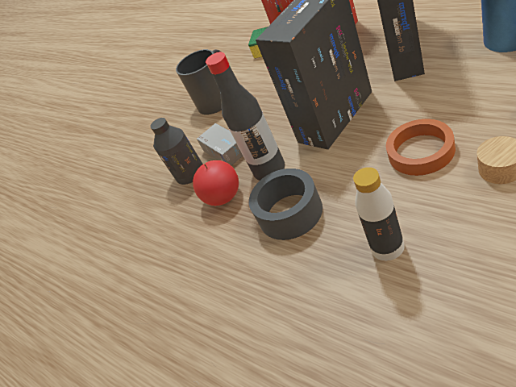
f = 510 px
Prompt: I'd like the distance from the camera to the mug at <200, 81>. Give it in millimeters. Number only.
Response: 1012

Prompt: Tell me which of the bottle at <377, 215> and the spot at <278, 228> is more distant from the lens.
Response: spot at <278, 228>

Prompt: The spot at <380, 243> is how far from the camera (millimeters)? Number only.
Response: 649

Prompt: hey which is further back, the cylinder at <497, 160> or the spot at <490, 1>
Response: spot at <490, 1>

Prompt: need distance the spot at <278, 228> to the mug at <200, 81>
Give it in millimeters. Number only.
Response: 411

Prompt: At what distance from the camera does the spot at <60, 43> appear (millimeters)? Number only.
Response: 1697

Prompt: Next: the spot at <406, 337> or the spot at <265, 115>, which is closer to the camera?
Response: spot at <406, 337>

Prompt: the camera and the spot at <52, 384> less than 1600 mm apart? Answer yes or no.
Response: Yes

